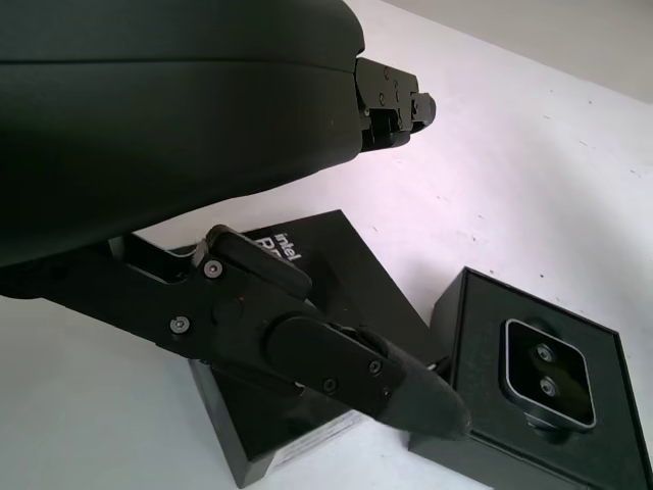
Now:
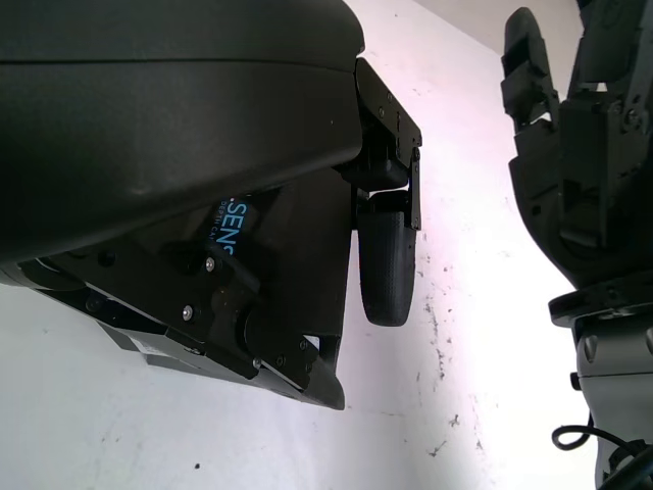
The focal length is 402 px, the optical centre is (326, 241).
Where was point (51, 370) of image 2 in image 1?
[321, 446]
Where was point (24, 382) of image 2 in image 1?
[300, 455]
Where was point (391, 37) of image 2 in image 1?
[597, 130]
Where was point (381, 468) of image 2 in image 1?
out of view
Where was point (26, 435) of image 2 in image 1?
out of view
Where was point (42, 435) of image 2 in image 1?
out of view
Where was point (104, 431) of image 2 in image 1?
out of view
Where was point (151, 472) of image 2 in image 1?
out of view
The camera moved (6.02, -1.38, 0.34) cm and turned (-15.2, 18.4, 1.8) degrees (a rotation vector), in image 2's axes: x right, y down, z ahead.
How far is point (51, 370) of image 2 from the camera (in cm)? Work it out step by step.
Same point in image 1: (321, 446)
Lens distortion: small
Without the rotation = (321, 446) rotated by (15.2, -18.4, -1.8) degrees = (198, 333)
Disparity in x = 198 − 51 = 147 px
Pixels from centre = 198 − 326 = -128 px
Depth = (focal length × move right − pixels from centre × move ahead) / disparity = (402 × 6.02 − (-128) × 0.34) / 147 = (2420.04 − (-43.52)) / 147 = 2463.56 / 147 = 16.8 cm
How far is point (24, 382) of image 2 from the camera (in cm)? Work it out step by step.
Same point in image 1: (300, 455)
Lens distortion: small
Without the rotation = (300, 455) rotated by (15.2, -18.4, -1.8) degrees = (177, 344)
Disparity in x = 177 − 24 = 153 px
Pixels from centre = 177 − 326 = -149 px
Depth = (focal length × move right − pixels from centre × move ahead) / disparity = (402 × 6.02 − (-149) × 0.34) / 153 = (2420.04 − (-50.66)) / 153 = 2470.7 / 153 = 16.1 cm
